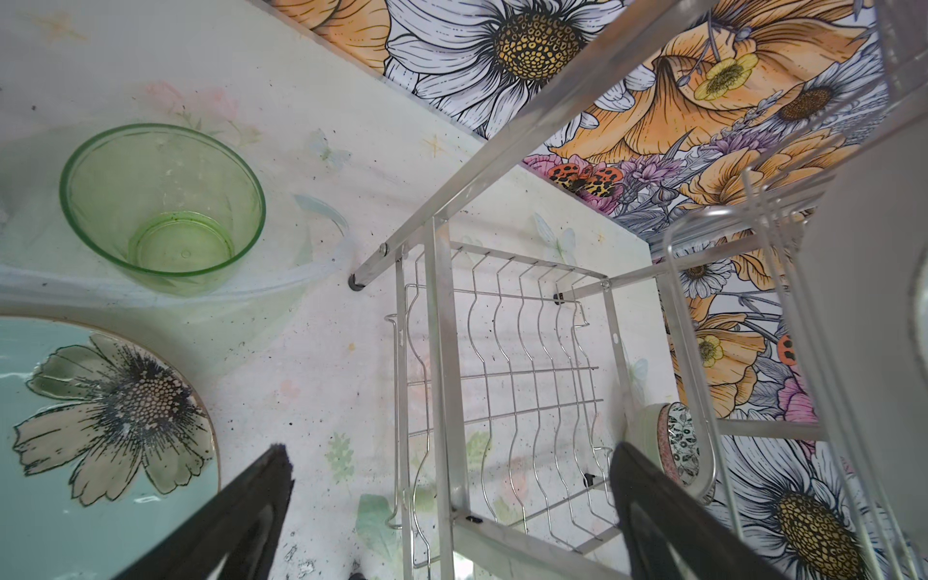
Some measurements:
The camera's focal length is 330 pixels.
**Question:** Which side of the pale aqua plate seen at [108, 456] do I nudge, left or right, so it ends up closer to the middle of the image? Answer in JSON.
**Answer:** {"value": "left"}

**Question:** To bring the pale aqua plate seen at [108, 456] to the middle of the view, should the image content be dragged right or left? Answer in JSON.
**Answer:** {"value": "right"}

